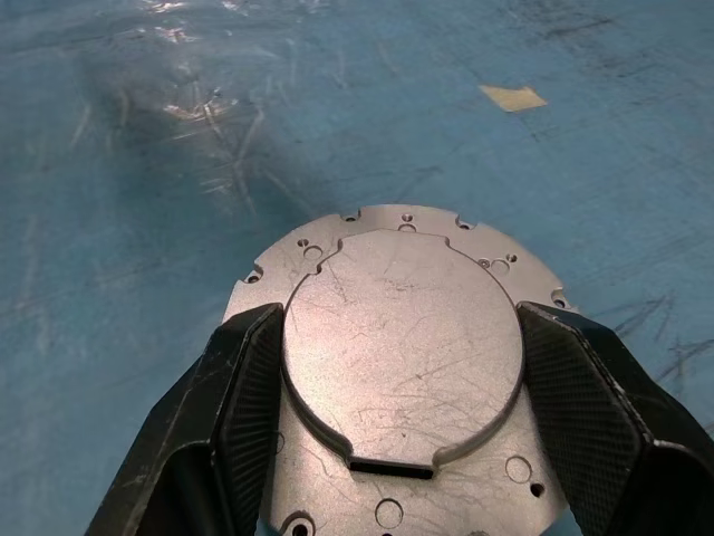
The camera sees point column 511, row 277 at a depth of 11.2 cm.
The distance from the raised round disc at pixel column 402, row 336 to point column 259, row 134 is 14.9 cm.
The raised round disc at pixel column 402, row 336 lies at roughly 9.5 cm from the camera.
Relative to the camera, point column 531, row 213 sits at a depth of 18.2 cm.
The distance from the camera to point column 644, row 144 is 21.3 cm.
Looking through the camera, point column 451, row 288 is about 10.3 cm away.
In this photo, of point column 553, row 310 and point column 259, row 134, the one closer to the camera is point column 553, row 310.
In this image, the depth of point column 391, row 458 is roughly 8.0 cm.
